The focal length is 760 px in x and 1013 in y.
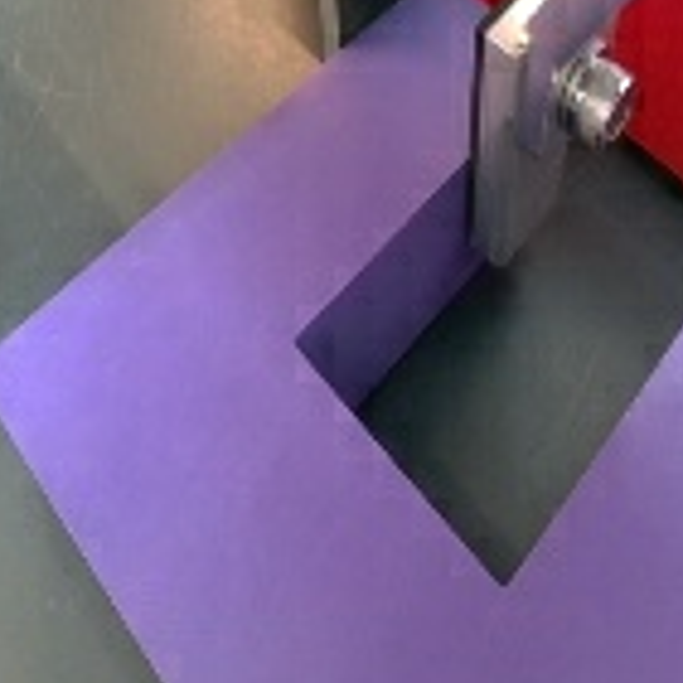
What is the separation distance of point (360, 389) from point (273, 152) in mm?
36

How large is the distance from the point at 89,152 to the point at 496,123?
0.093 meters

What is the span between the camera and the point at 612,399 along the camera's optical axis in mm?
140

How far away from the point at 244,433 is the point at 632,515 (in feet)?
0.183

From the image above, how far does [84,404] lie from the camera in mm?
115

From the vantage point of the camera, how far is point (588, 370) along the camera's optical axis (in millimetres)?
143

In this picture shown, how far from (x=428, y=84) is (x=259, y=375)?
2.23 inches

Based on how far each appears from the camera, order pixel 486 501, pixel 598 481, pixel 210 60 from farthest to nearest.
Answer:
1. pixel 210 60
2. pixel 486 501
3. pixel 598 481

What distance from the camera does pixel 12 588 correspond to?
12.8cm

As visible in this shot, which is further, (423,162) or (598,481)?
(423,162)

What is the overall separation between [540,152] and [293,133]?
4.5 centimetres

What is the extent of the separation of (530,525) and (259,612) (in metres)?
0.053

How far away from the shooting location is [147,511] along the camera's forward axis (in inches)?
4.19

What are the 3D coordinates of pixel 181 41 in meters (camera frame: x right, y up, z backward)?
(-0.038, 0.054, -0.183)

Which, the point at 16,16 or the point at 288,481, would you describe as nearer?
the point at 288,481

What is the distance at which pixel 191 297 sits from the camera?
12.3 centimetres

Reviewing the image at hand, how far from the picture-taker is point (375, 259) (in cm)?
12.6

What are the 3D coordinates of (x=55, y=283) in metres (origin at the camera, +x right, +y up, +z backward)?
(-0.056, 0.009, -0.154)

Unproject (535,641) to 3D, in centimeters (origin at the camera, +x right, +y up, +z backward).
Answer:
(2.5, -2.9, -9.7)

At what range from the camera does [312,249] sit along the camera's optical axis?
126mm

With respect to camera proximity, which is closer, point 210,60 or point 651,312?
point 651,312

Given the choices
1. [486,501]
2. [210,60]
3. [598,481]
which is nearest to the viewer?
[598,481]

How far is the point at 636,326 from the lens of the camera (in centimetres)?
14.7
